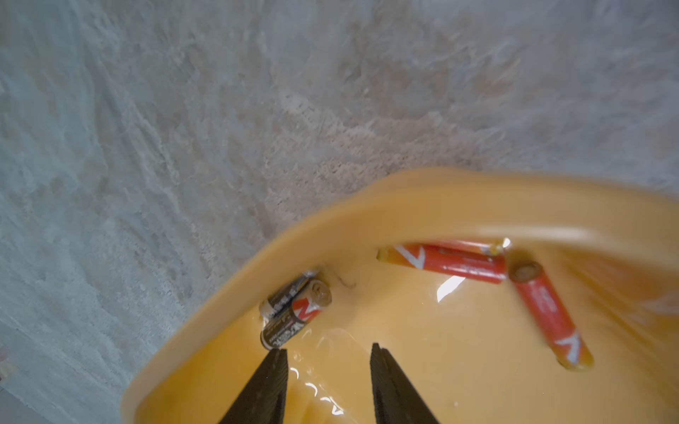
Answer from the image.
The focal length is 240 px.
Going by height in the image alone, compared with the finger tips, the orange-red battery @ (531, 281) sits higher.
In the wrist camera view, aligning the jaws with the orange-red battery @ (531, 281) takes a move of 7 centimeters right and 3 centimeters up.
